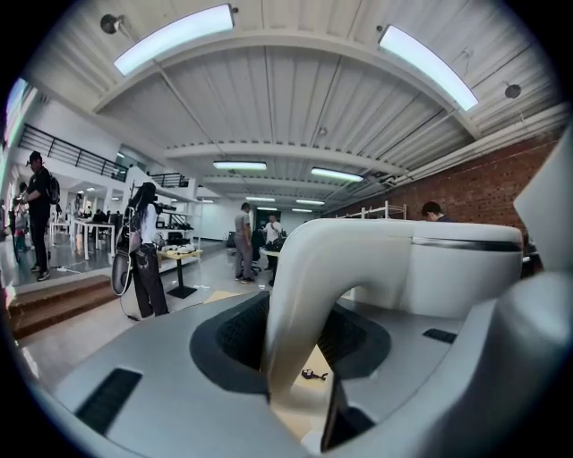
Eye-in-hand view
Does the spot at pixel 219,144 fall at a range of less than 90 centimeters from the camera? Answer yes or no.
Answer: No.
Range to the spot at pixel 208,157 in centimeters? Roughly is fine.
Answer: 284 centimeters.
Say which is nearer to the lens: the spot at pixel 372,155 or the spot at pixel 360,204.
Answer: The spot at pixel 372,155.
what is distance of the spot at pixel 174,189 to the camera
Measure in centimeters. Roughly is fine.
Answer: 435 centimeters.
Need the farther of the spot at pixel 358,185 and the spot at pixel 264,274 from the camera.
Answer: The spot at pixel 358,185.
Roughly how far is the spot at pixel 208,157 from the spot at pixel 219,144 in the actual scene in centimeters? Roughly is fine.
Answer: 81 centimeters.
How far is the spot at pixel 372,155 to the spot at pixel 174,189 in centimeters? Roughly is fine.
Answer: 664 centimeters.
